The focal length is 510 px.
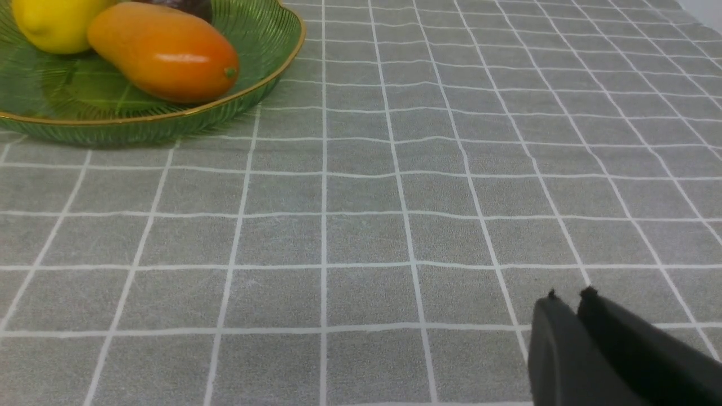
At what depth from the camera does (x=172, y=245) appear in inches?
11.00

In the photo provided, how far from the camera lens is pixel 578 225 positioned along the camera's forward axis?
316mm

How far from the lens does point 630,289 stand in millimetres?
281

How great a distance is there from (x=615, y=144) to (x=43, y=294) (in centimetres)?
37.9

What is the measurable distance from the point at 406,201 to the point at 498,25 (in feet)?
0.980

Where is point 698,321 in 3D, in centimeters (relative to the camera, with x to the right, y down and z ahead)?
(17.1, 5.7, 27.0)

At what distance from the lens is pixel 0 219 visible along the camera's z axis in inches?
11.14

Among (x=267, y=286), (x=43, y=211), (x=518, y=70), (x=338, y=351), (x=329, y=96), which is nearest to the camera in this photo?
(x=338, y=351)

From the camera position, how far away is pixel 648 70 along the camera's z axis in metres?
0.479

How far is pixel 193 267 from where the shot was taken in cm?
26.9

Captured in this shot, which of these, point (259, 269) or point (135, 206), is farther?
point (135, 206)

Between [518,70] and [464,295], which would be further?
[518,70]

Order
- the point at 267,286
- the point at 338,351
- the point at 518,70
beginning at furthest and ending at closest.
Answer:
the point at 518,70 > the point at 267,286 > the point at 338,351

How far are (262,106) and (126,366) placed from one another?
0.715ft

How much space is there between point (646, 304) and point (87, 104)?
380mm

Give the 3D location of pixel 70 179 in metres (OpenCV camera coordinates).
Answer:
(-0.182, -0.020, 0.311)

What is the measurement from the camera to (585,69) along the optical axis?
471 mm

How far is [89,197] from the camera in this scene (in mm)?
302

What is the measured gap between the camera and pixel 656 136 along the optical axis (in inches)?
15.60

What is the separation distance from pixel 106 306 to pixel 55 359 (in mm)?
32

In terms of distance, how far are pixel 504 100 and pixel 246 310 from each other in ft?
0.908

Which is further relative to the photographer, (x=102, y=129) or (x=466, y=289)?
(x=102, y=129)

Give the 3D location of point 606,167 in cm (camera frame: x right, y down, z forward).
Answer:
(16.5, -3.1, 36.2)
